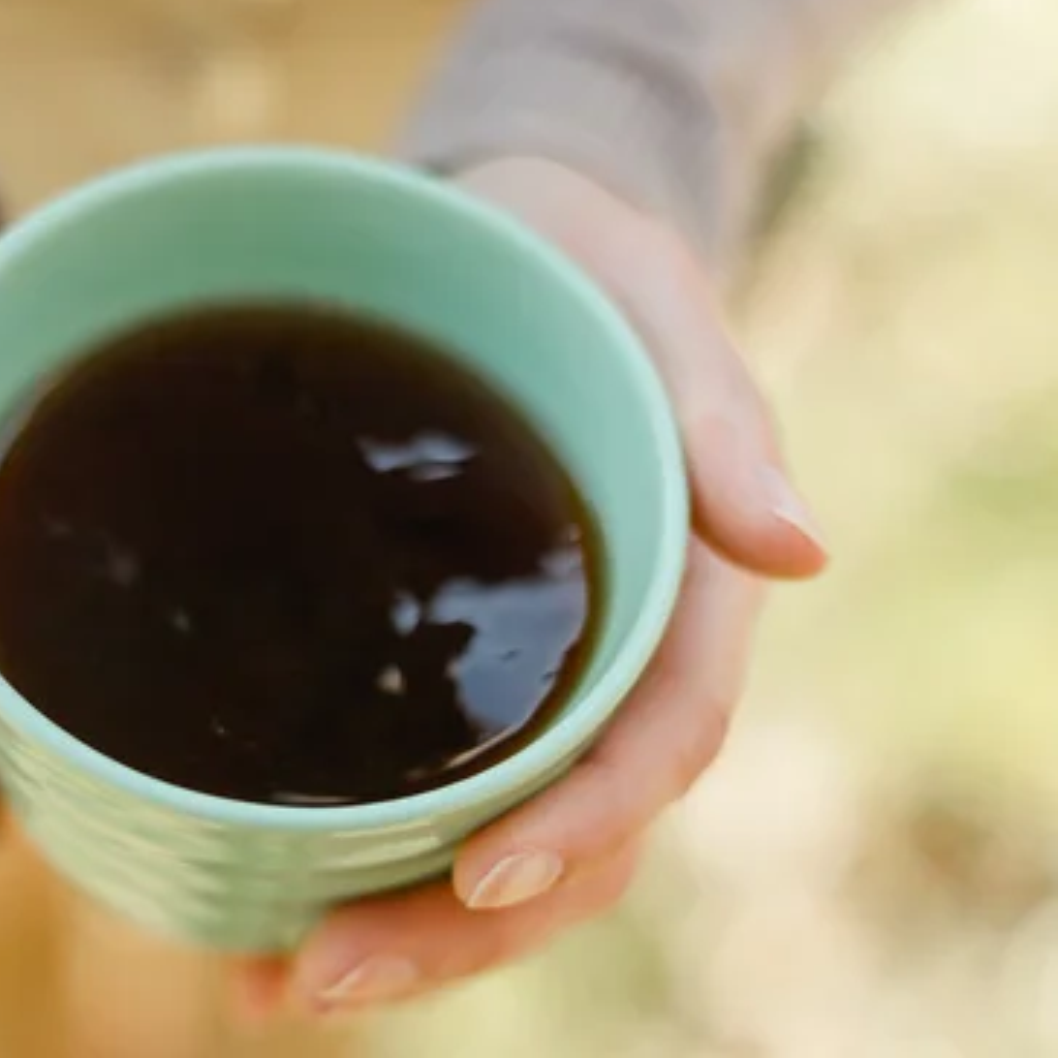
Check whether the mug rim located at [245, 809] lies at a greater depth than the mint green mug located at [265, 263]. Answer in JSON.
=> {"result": false}
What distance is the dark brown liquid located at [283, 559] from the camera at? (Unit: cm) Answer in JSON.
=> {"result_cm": 36.4}
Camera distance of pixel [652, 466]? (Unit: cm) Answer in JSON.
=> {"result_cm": 34.9}
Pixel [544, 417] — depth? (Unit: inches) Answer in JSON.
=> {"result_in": 14.7}
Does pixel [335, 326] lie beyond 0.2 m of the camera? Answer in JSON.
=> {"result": true}
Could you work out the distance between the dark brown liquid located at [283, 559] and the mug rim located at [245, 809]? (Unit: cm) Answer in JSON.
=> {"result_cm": 5.0}
